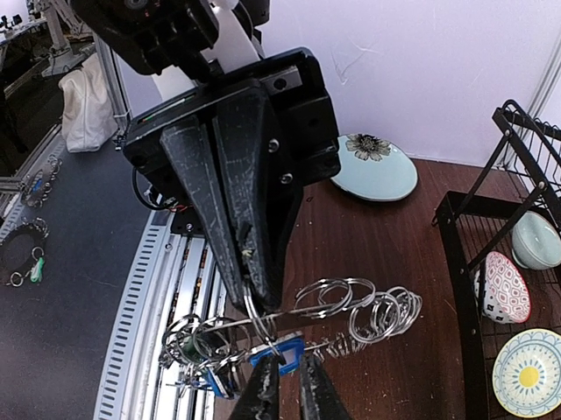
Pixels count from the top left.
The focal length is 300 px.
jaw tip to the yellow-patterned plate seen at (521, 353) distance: 425 millimeters
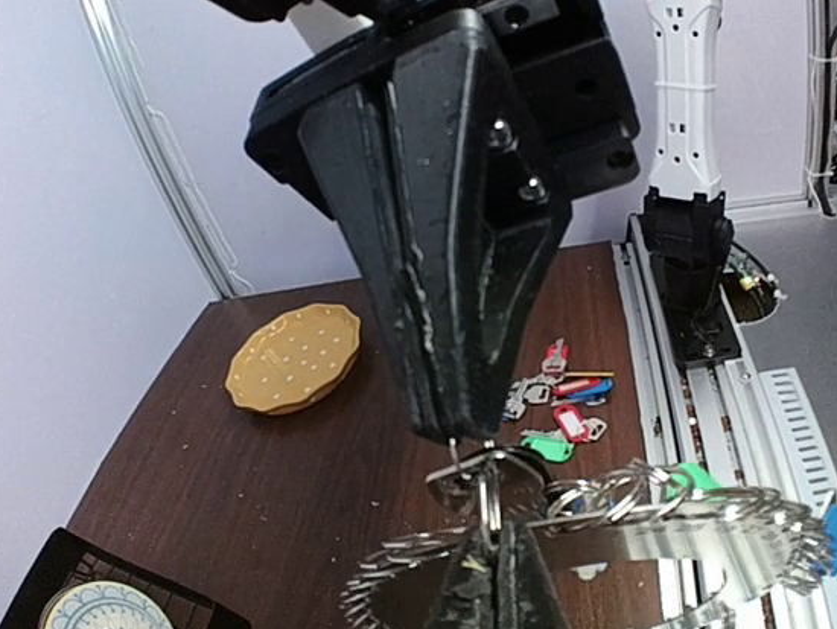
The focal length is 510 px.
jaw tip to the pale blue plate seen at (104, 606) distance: 441 millimeters
